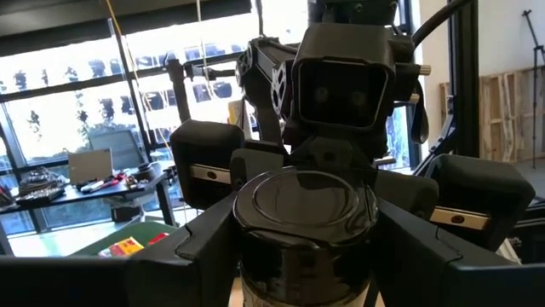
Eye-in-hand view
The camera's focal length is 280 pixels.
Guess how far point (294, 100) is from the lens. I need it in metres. 0.153 metres
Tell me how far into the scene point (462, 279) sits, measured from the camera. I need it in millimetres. 54 millimetres
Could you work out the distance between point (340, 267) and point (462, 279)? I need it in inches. 1.1 inches
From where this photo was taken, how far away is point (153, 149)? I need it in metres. 3.210 metres
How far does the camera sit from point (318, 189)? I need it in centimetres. 9.1 centimetres
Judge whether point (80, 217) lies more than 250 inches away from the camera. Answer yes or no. no
